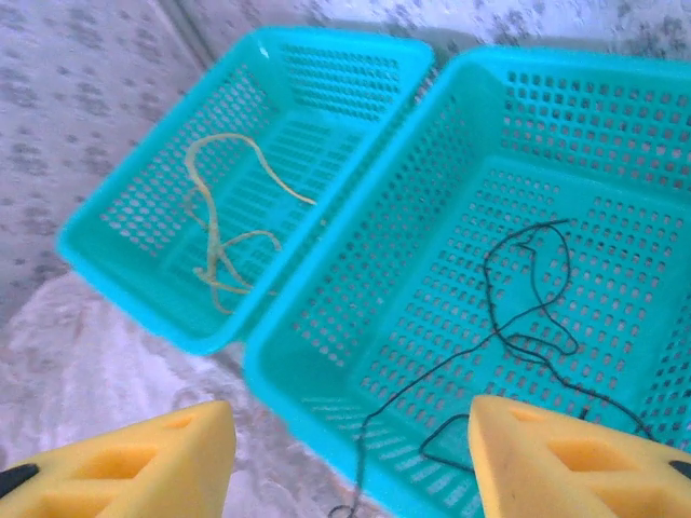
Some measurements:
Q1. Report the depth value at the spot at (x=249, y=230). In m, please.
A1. It's 0.486m away.

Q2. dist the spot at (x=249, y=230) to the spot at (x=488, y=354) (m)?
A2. I'd say 0.292m.

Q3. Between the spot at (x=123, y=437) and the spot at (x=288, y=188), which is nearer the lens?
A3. The nearer one is the spot at (x=123, y=437).

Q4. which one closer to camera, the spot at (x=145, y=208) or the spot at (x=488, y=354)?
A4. Pretty sure it's the spot at (x=488, y=354).

